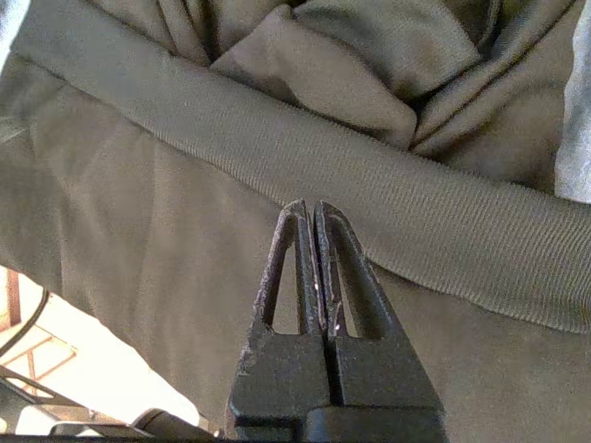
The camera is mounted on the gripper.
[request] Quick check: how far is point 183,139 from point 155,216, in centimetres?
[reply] 6.0 centimetres
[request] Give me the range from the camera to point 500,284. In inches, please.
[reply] 8.1 inches
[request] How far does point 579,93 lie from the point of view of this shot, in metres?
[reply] 0.200 metres
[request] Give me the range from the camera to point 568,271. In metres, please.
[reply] 0.194 metres
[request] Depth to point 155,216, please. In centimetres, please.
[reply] 27.0 centimetres
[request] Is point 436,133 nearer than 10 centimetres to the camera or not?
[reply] no
